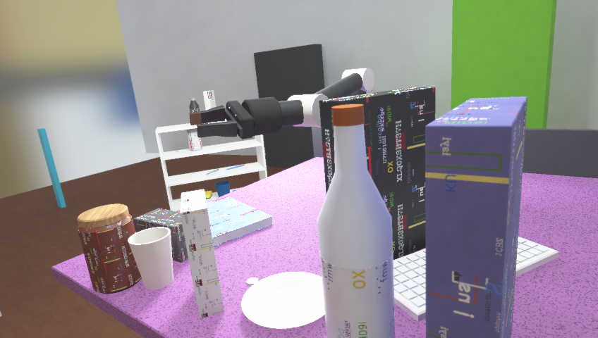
Operator: Could you estimate how far the surface at <218, 252> is from the camera?
Robot: Roughly 74.1 centimetres
Operator: Give the 3D distance separating the box located at <473, 217> and the surface at <42, 305>.
Robot: Roughly 220.3 centimetres
Operator: Quick one: depth of the bottle located at <355, 239>?
Robot: Roughly 34.2 centimetres
Operator: Q: distance between the bottle located at <355, 239> and the surface at <356, 257>?
Robot: Roughly 1.8 centimetres
Operator: Please tell me the depth of the box located at <473, 217> as seen from the camera.
Robot: Roughly 27.1 centimetres
Operator: how far the jar located at <108, 248> from the cup located at <153, 256>
Robot: Roughly 7.4 centimetres
Operator: In three-dimensional space, how far apart are the surface at <424, 110> and the surface at <547, 305>?
Robot: Roughly 33.3 centimetres
Operator: What's the 3D distance the surface at <218, 252> to the surface at <365, 105>?
Robot: Roughly 41.7 centimetres
